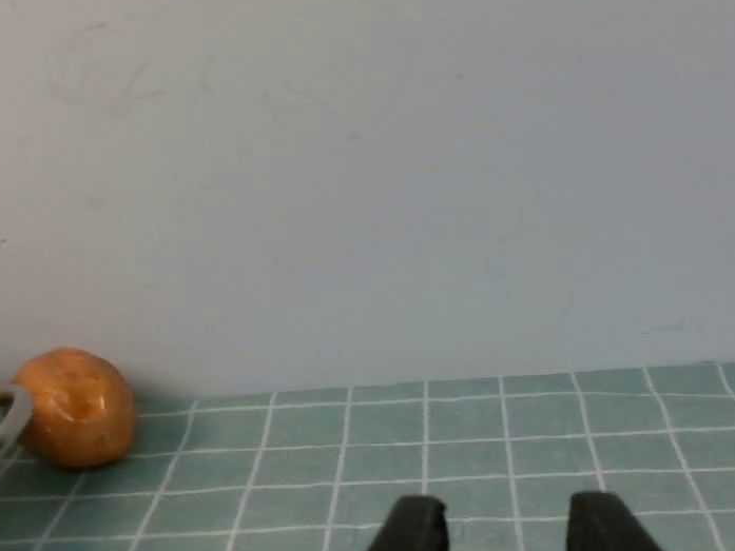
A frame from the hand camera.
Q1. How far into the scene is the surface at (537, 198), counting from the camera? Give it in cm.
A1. 46.1 centimetres

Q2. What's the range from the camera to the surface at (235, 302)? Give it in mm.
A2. 496 millimetres

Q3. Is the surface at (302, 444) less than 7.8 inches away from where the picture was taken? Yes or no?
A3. no

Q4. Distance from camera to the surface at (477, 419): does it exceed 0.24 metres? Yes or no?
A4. yes

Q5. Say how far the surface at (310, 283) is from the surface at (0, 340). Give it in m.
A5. 0.165 metres

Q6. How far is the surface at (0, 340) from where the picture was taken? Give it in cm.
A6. 51.6 centimetres

